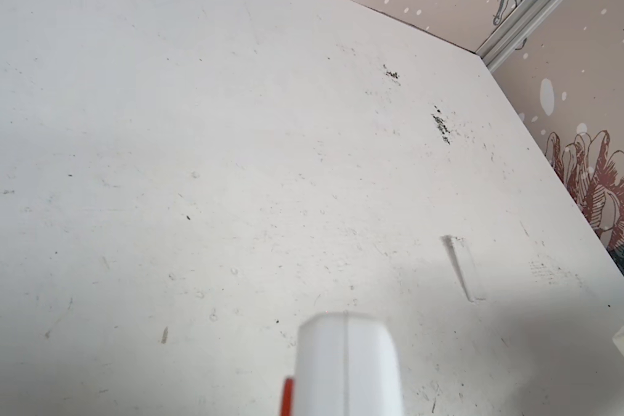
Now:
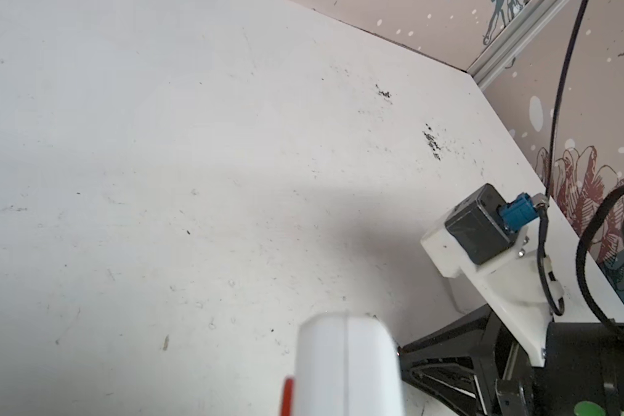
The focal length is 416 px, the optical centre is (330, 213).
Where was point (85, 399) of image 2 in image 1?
[78, 397]
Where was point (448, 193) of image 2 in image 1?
[458, 180]
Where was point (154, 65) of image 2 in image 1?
[152, 39]
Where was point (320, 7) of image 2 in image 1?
out of view
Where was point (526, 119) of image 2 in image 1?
[536, 103]
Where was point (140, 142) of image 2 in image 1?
[136, 121]
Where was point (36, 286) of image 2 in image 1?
[24, 274]
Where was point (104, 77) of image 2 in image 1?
[98, 52]
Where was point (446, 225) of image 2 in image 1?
moved
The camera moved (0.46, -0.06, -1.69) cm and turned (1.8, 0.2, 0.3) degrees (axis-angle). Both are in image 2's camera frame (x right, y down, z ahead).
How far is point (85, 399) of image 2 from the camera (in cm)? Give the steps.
In image 1: (78, 397)
Lens distortion: small, but non-square pixels can throw off triangulation
Depth ≈ 19.8 cm
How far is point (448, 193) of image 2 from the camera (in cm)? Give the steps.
In image 1: (458, 180)
Lens distortion: small
Without the rotation = (458, 180) rotated by (-1.8, -0.2, -0.3) degrees = (456, 192)
Parallax in x = 456 - 448 = 8 px, too small to triangulate
Depth ≈ 51.5 cm
